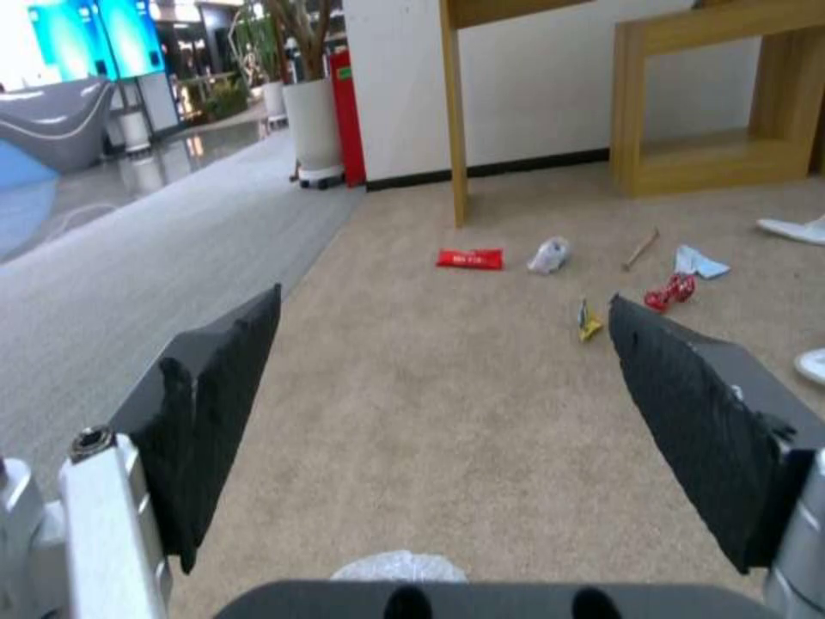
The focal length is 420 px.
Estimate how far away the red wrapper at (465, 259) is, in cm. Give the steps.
Physical size ≈ 20.9 cm
Edges: (438, 259), (503, 259)
Apparent size = 503 − 438 = 65 px
Depth = focal length × physical size ÷ apparent size = 420 × 20.9 ÷ 65 = 135.0 cm
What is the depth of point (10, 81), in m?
5.299
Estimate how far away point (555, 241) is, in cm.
125.2
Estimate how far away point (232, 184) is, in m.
3.158
